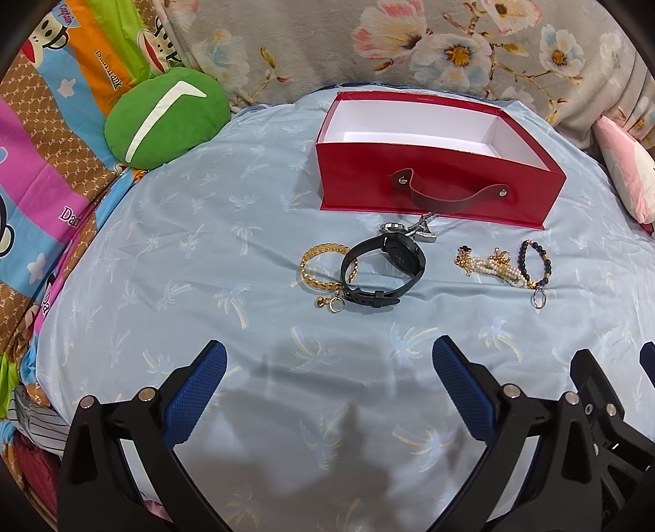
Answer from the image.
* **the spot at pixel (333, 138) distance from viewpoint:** 34.9 cm
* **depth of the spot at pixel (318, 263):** 26.2 cm
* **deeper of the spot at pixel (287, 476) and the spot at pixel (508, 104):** the spot at pixel (508, 104)
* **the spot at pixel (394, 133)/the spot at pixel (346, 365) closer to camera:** the spot at pixel (346, 365)
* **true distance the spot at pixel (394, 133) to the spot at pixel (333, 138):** 16.3 cm
